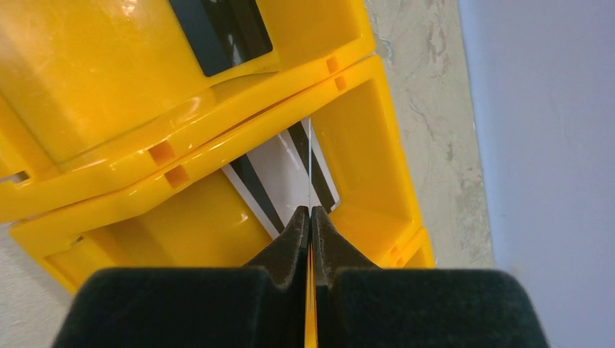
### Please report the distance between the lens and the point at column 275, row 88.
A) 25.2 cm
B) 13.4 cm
B

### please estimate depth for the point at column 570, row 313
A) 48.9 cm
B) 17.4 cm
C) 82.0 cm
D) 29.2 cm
A

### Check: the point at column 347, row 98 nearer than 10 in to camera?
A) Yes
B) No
A

